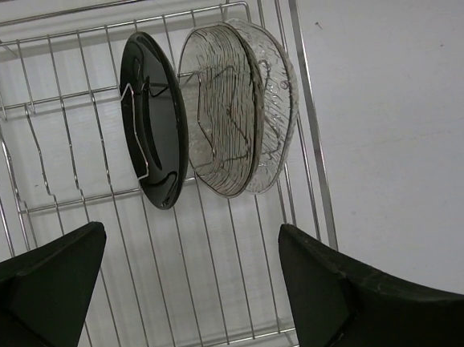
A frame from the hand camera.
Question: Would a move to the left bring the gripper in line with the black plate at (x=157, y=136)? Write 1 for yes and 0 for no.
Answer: 1

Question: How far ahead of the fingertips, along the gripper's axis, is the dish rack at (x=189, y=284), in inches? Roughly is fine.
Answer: 3 inches

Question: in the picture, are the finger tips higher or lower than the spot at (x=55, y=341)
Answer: higher

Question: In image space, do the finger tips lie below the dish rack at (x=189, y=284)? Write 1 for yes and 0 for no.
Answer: 0

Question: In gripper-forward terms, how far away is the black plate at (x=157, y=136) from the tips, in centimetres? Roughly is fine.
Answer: 12 centimetres

